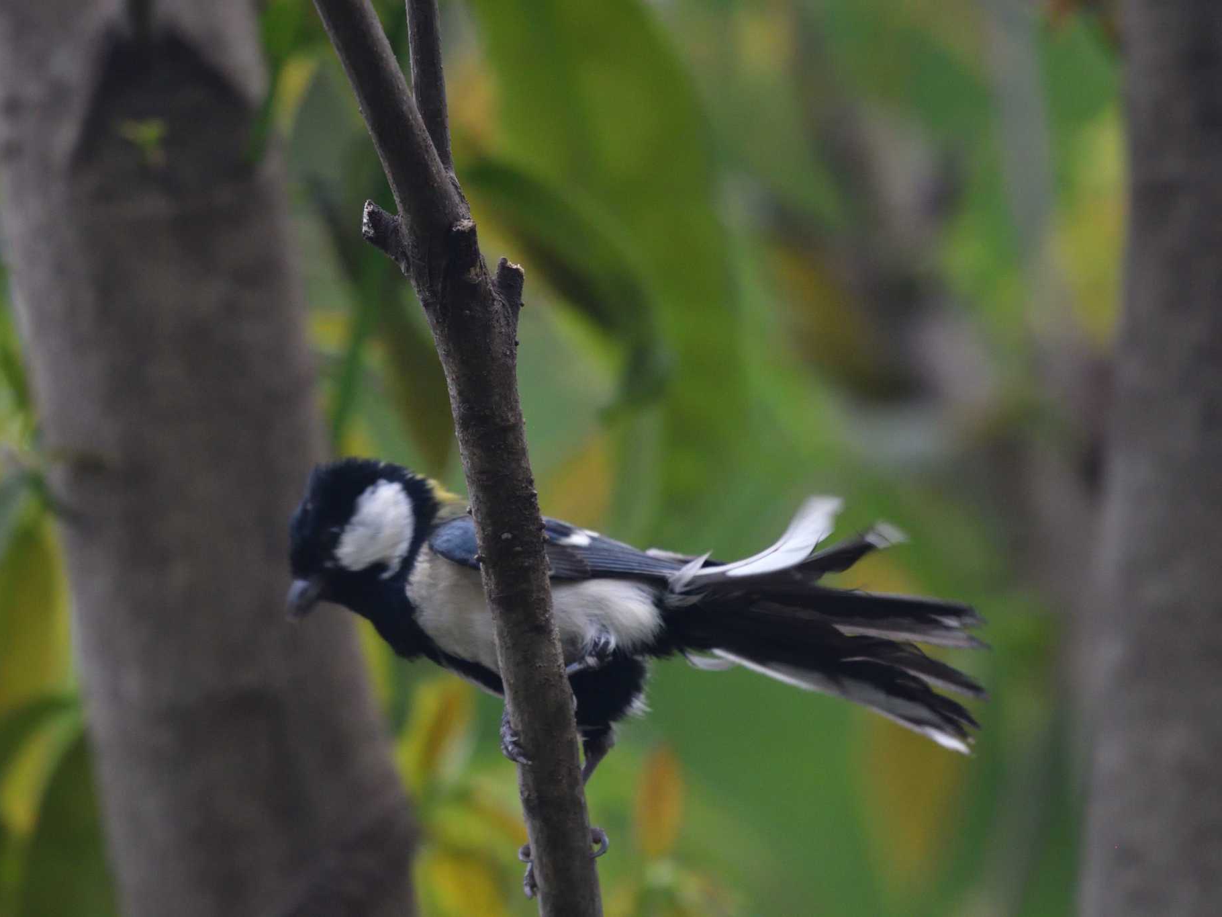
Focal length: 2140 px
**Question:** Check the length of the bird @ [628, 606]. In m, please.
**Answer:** about 0.133 m

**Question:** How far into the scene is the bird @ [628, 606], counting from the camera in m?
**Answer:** about 0.403 m

